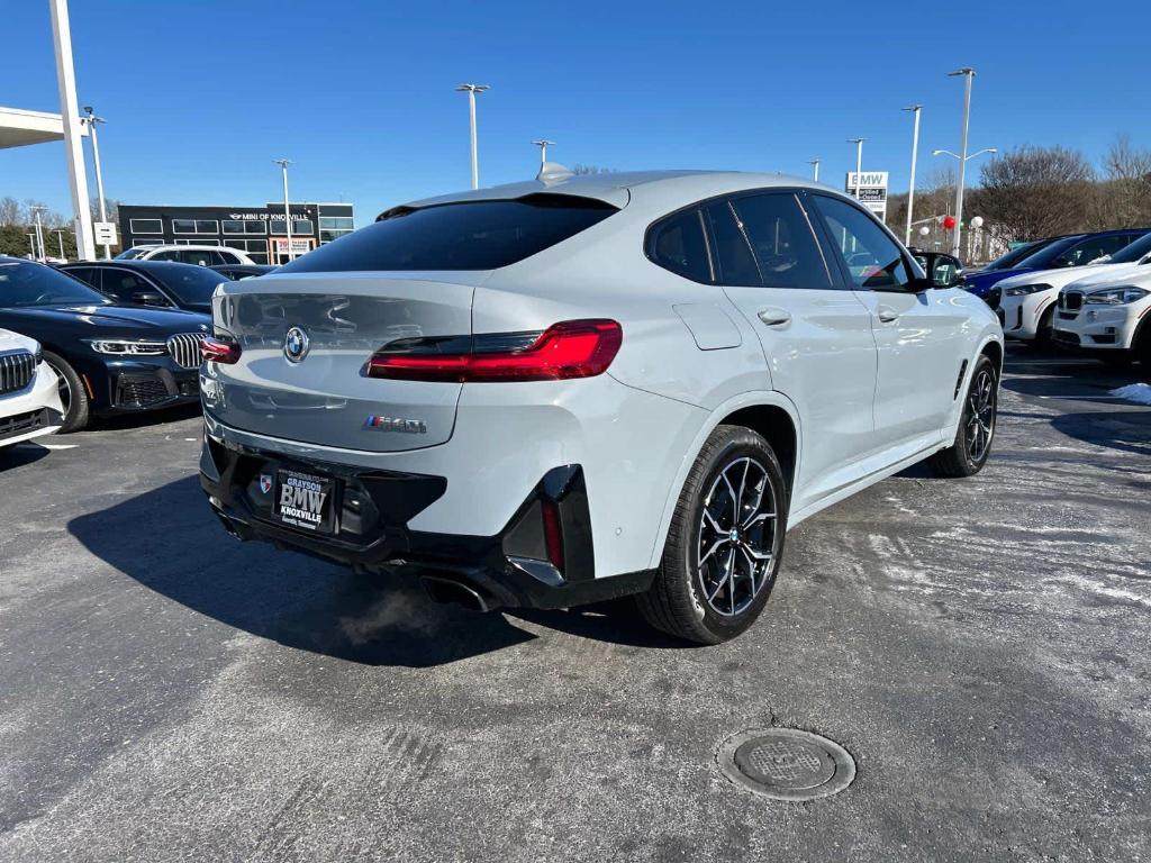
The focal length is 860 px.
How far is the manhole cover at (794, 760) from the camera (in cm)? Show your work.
Edge pixels: (715, 757), (856, 771)
Real span ≈ 39.9 cm
Span in the image = sqrt((856 - 715)^2 + (771 - 757)^2) = 142 px
Distance = focal length * real span / span in the image = 860 * 39.9 / 142 = 241.6 cm
